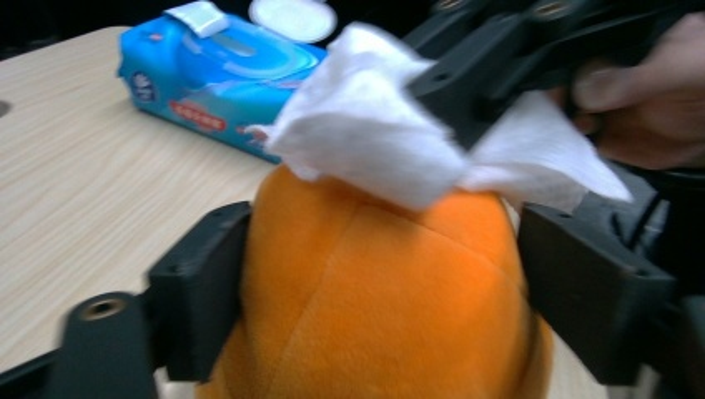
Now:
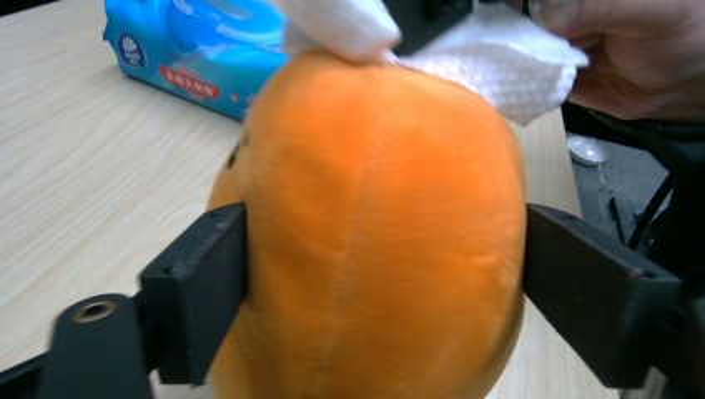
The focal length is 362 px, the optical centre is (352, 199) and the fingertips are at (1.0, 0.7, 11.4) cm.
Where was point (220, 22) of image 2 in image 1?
[227, 60]
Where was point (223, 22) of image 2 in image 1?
[230, 59]
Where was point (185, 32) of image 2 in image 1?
[194, 70]
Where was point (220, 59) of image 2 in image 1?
[227, 94]
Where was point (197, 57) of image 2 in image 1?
[205, 93]
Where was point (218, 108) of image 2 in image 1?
[224, 139]
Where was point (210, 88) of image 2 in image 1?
[217, 121]
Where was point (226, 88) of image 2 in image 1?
[232, 121]
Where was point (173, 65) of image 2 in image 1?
[183, 100]
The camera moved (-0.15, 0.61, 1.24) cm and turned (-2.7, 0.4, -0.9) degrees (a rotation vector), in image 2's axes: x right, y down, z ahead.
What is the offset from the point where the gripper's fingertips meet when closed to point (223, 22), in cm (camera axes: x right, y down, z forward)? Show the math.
Match in image 1: (230, 59)
Lens distortion: small
Corrected for the turn = (230, 59) rotated by (2.7, -0.4, 0.9) degrees = (227, 37)
Disparity in y = 37 − 22 = 15 px
Pixels from centre = 37 − 199 = -162 px
Depth = (focal length × move down − pixels from centre × move ahead) / disparity = (362 × 0.61 − (-162) × 1.24) / 15 = (220.82 − (-200.88)) / 15 = 421.7 / 15 = 28.1 cm
Right of the camera ≈ -10.1 cm
Down from the camera ≈ -13.9 cm
From the fingertips = (right, down, depth) − fingertips = (-10.1, -13.9, 28.1) − (1.0, 0.7, 11.4) = (-11.1, -14.6, 16.7) cm
Between the fingers? no
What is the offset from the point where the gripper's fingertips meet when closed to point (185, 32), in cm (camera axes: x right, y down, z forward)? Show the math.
Match in image 1: (194, 70)
Lens distortion: small
Corrected for the turn = (194, 70) rotated by (2.7, -0.4, 0.9) degrees = (190, 47)
Disparity in y = 47 − 32 = 15 px
Pixels from centre = 47 − 199 = -152 px
Depth = (focal length × move down − pixels from centre × move ahead) / disparity = (362 × 0.61 − (-152) × 1.24) / 15 = (220.82 − (-188.48)) / 15 = 409.3 / 15 = 27.3 cm
Right of the camera ≈ -12.7 cm
Down from the camera ≈ -12.8 cm
From the fingertips = (right, down, depth) − fingertips = (-12.7, -12.8, 27.3) − (1.0, 0.7, 11.4) = (-13.7, -13.5, 15.9) cm
Between the fingers? no
